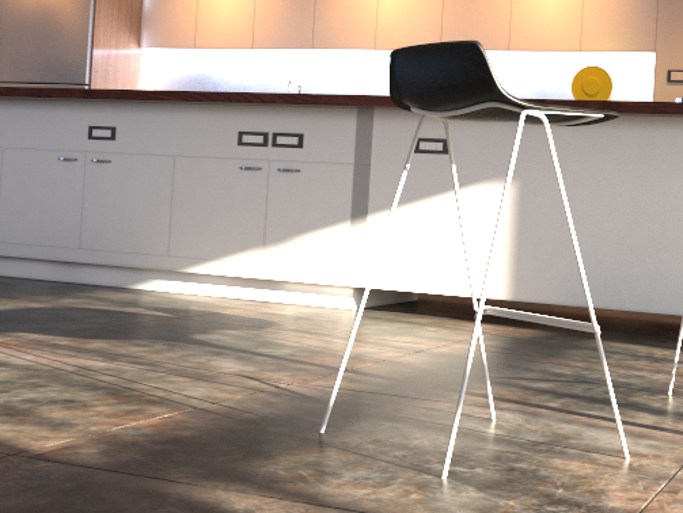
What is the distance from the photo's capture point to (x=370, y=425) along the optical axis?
2.72 metres

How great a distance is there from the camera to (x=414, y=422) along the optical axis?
2778mm

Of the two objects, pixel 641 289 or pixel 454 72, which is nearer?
pixel 454 72

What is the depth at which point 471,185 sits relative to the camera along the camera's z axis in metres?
5.18

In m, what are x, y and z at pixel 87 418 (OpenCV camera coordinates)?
(-0.54, 0.35, 2.65)

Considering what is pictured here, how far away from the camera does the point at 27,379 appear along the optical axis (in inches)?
123

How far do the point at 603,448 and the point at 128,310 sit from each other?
110 inches

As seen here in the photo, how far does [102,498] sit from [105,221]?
13.5ft

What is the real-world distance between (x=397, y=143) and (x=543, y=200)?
0.72 metres

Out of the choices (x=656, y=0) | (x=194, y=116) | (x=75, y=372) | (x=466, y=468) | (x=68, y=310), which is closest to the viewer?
(x=466, y=468)

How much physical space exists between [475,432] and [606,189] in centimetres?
245

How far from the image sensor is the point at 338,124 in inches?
214

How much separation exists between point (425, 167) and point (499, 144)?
1.15ft

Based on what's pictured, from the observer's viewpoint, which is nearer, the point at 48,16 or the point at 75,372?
the point at 75,372

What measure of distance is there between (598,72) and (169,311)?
3.57 metres

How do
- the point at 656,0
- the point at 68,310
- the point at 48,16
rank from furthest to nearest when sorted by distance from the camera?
1. the point at 48,16
2. the point at 656,0
3. the point at 68,310

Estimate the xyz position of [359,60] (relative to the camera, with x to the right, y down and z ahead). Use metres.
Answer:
(0.13, -1.41, 8.57)

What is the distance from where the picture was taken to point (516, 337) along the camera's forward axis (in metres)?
4.68

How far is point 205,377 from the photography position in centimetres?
329

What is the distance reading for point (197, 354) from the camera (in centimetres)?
374

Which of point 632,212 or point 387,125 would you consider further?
point 387,125

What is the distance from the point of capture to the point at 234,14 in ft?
28.7

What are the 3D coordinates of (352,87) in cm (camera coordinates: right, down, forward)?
(8, -121, 859)
